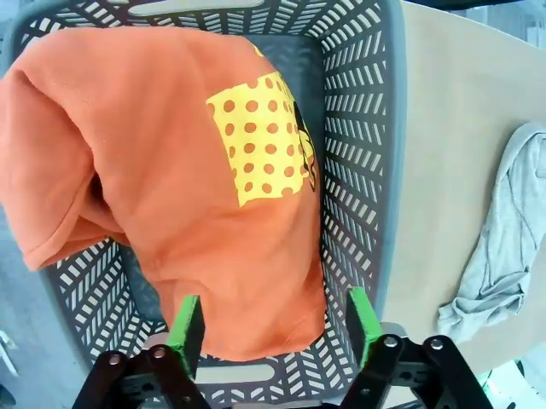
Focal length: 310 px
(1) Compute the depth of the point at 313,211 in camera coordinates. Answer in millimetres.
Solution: 219 millimetres
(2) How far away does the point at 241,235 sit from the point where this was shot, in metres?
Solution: 0.195 metres
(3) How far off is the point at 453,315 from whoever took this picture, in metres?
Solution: 0.350 metres
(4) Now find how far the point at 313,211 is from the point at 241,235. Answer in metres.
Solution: 0.057 metres
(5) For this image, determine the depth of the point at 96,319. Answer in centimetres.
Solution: 21.6 centimetres
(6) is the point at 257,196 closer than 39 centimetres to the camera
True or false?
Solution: true
